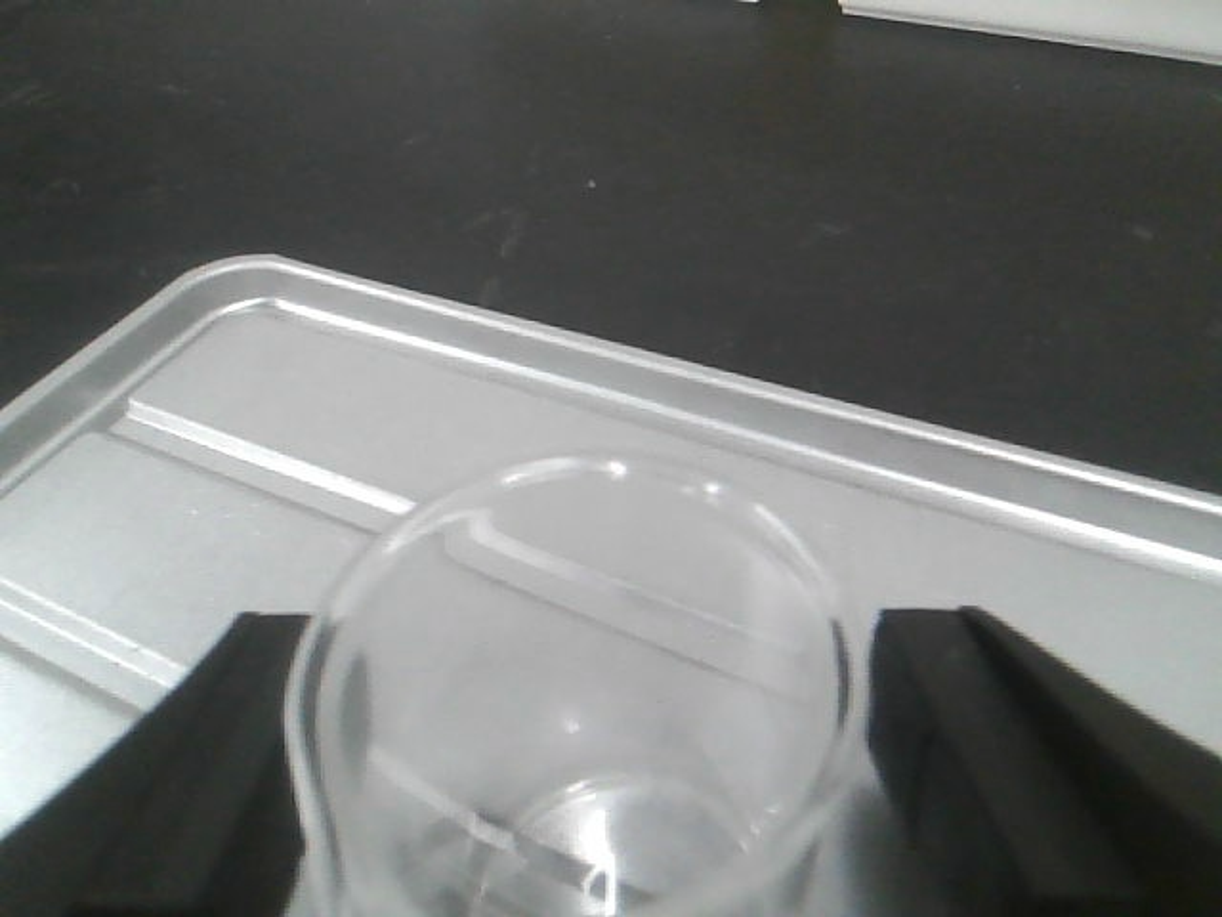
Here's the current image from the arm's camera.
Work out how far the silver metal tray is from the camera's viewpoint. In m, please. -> 0.186 m.
